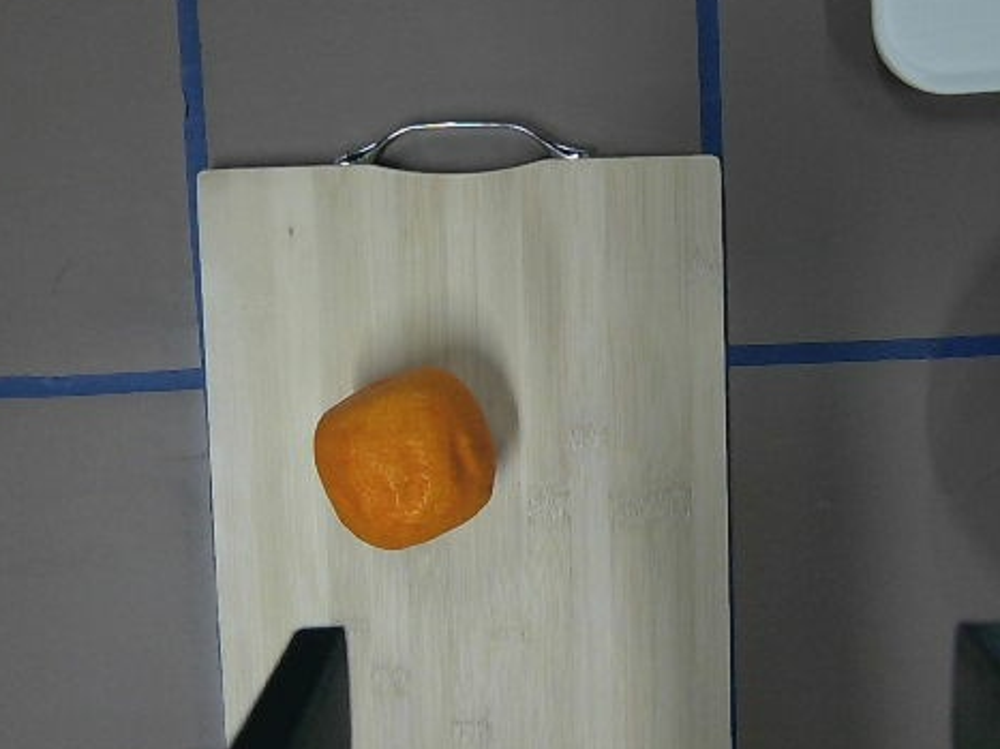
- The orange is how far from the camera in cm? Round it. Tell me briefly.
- Estimated at 40 cm.
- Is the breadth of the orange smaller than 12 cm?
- Yep.
